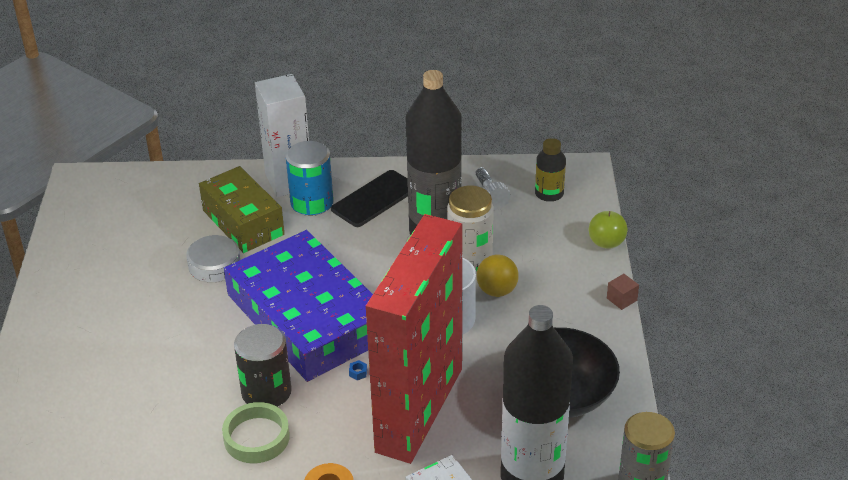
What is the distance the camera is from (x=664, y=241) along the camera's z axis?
3280 mm

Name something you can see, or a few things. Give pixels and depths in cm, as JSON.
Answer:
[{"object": "bottle", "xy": [536, 401], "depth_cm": 175.4}, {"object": "box", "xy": [303, 302], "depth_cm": 210.1}]

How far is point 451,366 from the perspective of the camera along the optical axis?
79.13 inches

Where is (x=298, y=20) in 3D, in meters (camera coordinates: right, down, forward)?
(-0.368, -0.645, 4.054)

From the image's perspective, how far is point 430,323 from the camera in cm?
185.6

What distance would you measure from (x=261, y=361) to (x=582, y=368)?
47.7 cm

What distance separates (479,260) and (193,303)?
0.461 m

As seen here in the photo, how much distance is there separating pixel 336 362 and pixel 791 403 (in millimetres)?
1222

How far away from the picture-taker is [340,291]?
6.950 ft

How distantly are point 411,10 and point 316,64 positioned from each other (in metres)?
0.385

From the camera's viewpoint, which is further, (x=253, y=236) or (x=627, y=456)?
(x=253, y=236)

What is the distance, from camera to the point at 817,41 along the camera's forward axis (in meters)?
3.923

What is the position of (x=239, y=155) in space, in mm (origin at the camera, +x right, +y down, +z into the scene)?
(-476, -218, 3563)

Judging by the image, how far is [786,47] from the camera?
3.902 metres

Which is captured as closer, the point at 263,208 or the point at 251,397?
the point at 251,397

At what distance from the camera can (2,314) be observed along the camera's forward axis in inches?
123.16

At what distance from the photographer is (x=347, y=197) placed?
2373mm

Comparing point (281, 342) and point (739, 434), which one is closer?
point (281, 342)
